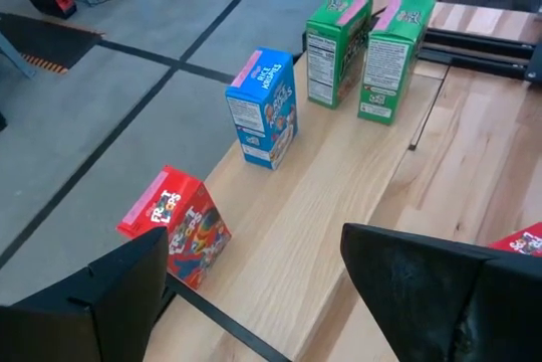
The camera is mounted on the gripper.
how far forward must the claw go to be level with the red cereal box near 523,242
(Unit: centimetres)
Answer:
19.2 cm more.
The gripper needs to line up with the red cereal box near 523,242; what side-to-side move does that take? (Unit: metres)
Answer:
Roughly 0.294 m right for the red cereal box near 523,242.
